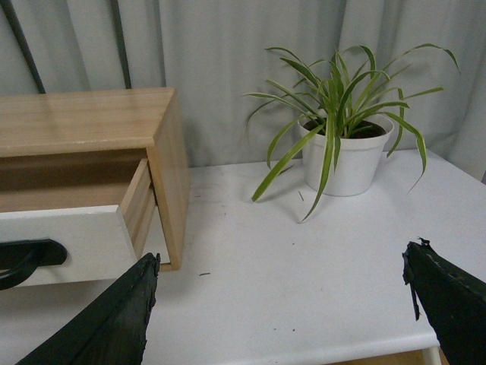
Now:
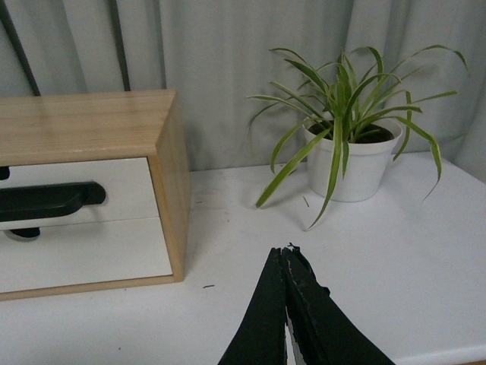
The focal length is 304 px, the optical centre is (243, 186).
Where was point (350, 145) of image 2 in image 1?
[342, 140]
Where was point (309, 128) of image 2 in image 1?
[304, 125]
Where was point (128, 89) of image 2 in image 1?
[129, 87]
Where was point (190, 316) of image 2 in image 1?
[187, 301]
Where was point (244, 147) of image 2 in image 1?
[241, 143]
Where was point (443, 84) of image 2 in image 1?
[435, 81]
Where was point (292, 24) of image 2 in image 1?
[287, 24]
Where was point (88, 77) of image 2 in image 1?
[91, 76]
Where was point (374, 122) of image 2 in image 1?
[367, 119]
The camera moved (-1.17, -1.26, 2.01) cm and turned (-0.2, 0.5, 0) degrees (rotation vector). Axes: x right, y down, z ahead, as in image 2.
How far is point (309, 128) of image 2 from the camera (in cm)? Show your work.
Same point in image 1: (304, 125)
Lens distortion: small
With the camera's turn undone = (304, 125) rotated by (0.2, -0.5, 0) degrees = (301, 124)
Shift in x = 301 - 309 = -8 px, too small to triangulate
Depth ≈ 59.3 cm
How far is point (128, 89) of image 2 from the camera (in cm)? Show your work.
Same point in image 1: (129, 87)
Lens distortion: small
With the camera's turn undone = (129, 87) rotated by (0.2, -0.5, 0) degrees = (126, 85)
Shift in y = 85 - 89 = -4 px, too small to triangulate
Depth ≈ 59.8 cm
